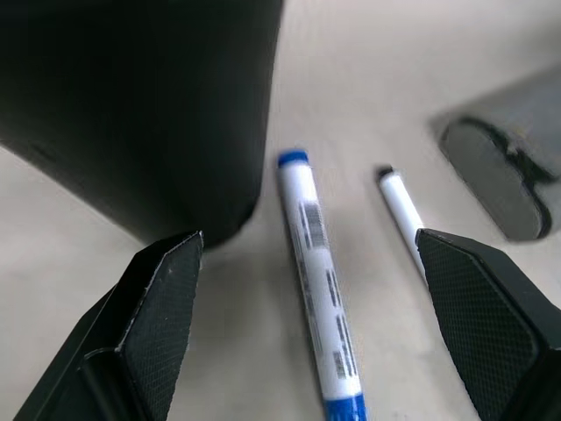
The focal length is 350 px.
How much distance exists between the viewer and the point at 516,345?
0.198ft

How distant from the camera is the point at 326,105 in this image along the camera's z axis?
17.1cm

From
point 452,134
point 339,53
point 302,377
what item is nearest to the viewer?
point 302,377

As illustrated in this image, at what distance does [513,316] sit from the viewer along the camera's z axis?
0.200 ft

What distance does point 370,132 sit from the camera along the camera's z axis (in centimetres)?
16.6

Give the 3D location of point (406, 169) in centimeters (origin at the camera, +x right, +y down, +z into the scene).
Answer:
(5.8, -1.9, 15.9)

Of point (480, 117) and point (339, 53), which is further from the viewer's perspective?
point (339, 53)

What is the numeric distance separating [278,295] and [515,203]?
0.337 ft

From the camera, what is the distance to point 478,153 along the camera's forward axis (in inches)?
5.72

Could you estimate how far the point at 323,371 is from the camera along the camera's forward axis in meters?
0.118

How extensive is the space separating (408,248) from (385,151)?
48mm

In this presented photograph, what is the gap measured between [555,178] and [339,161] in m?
0.084

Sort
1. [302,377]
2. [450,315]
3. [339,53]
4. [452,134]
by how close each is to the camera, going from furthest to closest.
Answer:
[339,53]
[452,134]
[302,377]
[450,315]

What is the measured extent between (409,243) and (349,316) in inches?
1.54

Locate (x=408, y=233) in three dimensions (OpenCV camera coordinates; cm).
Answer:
(5.3, 0.9, 14.2)

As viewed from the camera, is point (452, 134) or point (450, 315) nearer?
point (450, 315)

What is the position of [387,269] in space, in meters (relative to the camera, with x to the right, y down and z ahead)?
(0.044, 0.023, 0.140)

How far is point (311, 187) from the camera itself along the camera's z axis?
0.146 m

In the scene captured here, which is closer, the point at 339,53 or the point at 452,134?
the point at 452,134

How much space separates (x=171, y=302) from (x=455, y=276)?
0.215ft

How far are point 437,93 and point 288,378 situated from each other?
0.153m

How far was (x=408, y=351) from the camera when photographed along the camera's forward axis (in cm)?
12.8

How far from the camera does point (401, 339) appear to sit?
5.09 inches
